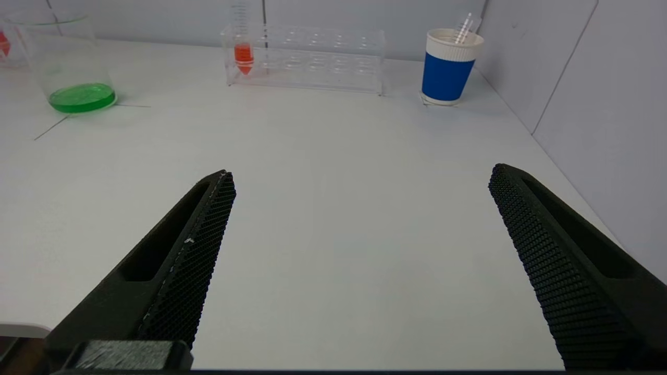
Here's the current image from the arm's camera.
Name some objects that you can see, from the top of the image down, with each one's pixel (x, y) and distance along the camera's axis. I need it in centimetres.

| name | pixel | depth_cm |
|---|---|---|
| clear centrifuge tube | [469, 23] | 58.6 |
| clear plastic beaker | [59, 48] | 37.6 |
| clear centrifuge tube | [243, 48] | 49.4 |
| blue paper cup | [448, 64] | 45.7 |

